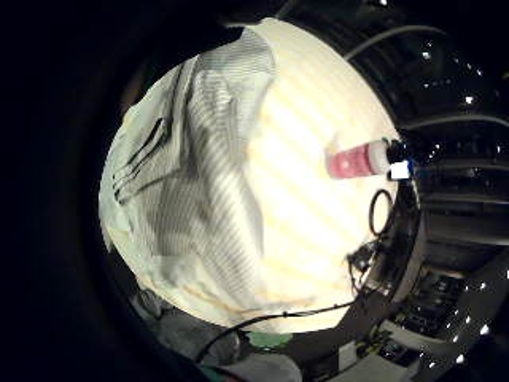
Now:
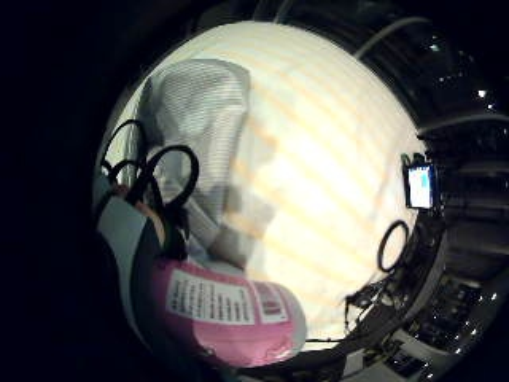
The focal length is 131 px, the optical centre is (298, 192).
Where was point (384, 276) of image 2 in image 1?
[376, 238]
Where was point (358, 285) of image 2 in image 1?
[356, 244]
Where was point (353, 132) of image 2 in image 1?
[346, 114]
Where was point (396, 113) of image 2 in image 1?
[379, 108]
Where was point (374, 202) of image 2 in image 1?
hidden
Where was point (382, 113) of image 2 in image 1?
[368, 105]
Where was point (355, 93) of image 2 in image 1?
[348, 87]
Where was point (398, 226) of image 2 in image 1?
[382, 194]
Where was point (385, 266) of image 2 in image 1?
[376, 229]
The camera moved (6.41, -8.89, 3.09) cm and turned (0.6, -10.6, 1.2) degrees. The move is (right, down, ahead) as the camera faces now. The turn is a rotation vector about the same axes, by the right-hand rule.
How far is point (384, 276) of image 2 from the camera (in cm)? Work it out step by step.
In image 1: (376, 238)
Lens distortion: too large to triangulate
Estimated depth ≈ 27.4 cm
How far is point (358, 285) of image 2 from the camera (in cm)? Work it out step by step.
In image 1: (356, 244)
Lens distortion: too large to triangulate
Estimated depth ≈ 24.3 cm
